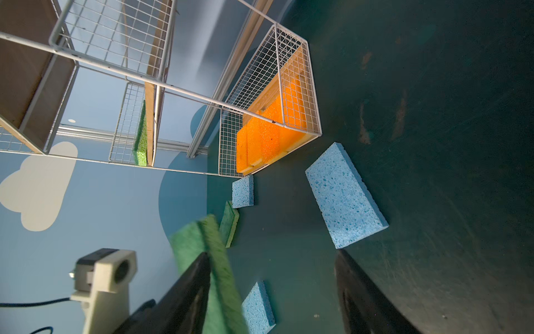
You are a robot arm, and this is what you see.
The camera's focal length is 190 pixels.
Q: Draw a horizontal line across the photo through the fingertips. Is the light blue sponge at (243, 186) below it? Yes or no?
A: No.
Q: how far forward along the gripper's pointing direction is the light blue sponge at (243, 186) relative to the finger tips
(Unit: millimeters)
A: Approx. 373 millimeters.
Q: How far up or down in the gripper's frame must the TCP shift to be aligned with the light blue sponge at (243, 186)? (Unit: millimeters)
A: Down 211 millimeters.
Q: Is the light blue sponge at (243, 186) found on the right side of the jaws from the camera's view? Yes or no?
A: No
